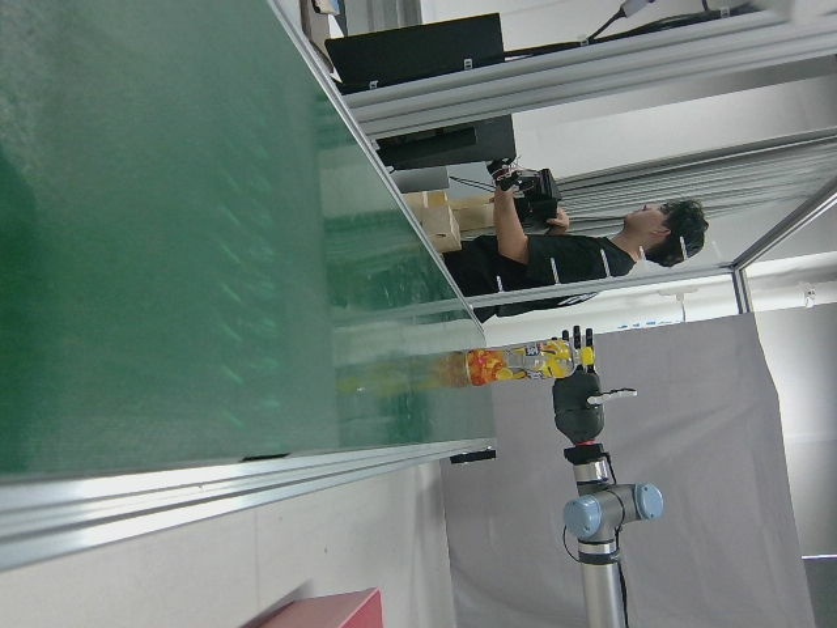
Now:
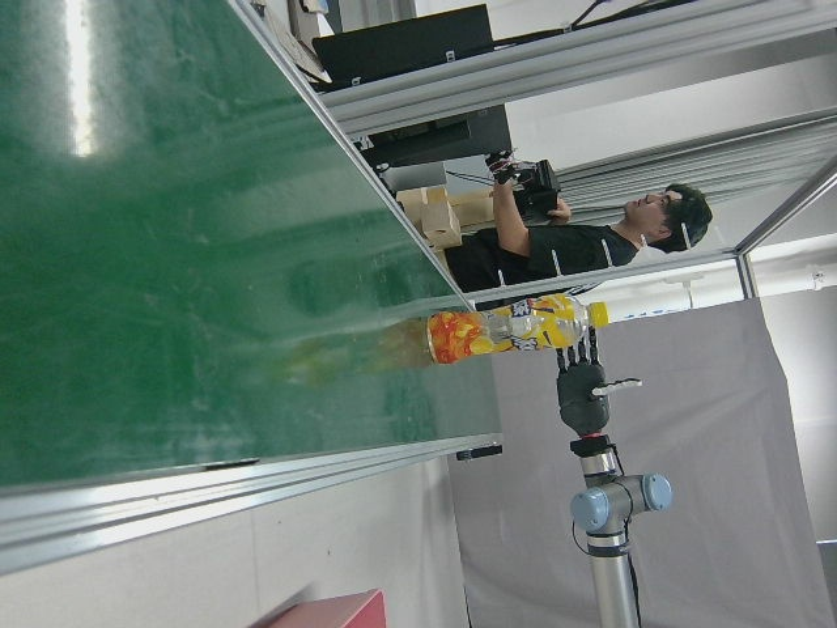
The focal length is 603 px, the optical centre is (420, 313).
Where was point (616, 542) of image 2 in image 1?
[607, 550]
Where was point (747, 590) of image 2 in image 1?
[733, 602]
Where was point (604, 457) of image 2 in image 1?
[597, 465]
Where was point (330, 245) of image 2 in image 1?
[351, 246]
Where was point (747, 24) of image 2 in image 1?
[759, 45]
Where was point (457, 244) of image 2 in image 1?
[456, 248]
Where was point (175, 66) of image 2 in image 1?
[225, 67]
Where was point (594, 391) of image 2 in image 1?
[589, 400]
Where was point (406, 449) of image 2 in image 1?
[408, 450]
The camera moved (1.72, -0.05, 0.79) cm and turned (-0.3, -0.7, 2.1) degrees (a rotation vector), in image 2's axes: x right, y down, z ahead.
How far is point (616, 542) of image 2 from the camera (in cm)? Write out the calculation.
Same point in image 1: (607, 550)
Lens distortion: small
With the camera's turn undone = (607, 550) rotated by (0.3, 0.7, -2.1) degrees = (623, 540)
Shift in x = 623 - 616 = 7 px, too small to triangulate
Depth by eye ≈ 117.4 cm
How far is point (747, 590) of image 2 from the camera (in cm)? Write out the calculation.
Same point in image 1: (733, 602)
Lens distortion: small
With the camera's turn undone = (733, 602) rotated by (0.3, 0.7, -2.1) degrees = (752, 588)
Shift in x = 752 - 747 = 5 px, too small to triangulate
Depth by eye ≈ 153.3 cm
